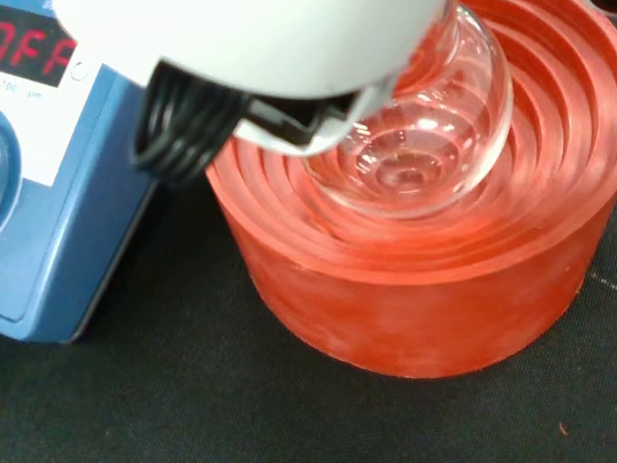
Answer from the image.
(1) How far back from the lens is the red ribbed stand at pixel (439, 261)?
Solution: ~5.3 in
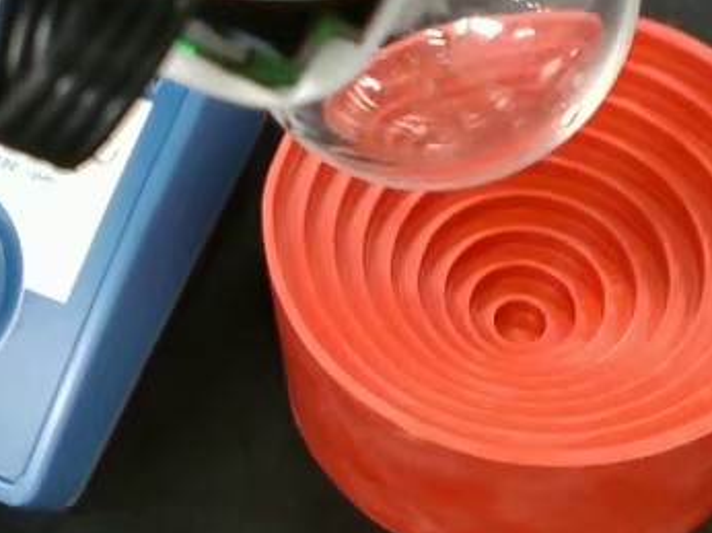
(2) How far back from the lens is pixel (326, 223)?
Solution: ~8.9 in
